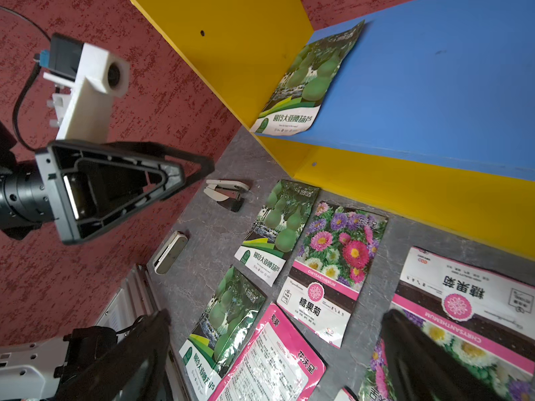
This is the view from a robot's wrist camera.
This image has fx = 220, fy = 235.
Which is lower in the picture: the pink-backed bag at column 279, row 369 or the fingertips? The pink-backed bag at column 279, row 369.
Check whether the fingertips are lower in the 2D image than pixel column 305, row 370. No.
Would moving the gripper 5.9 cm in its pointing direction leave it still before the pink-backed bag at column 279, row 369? Yes.
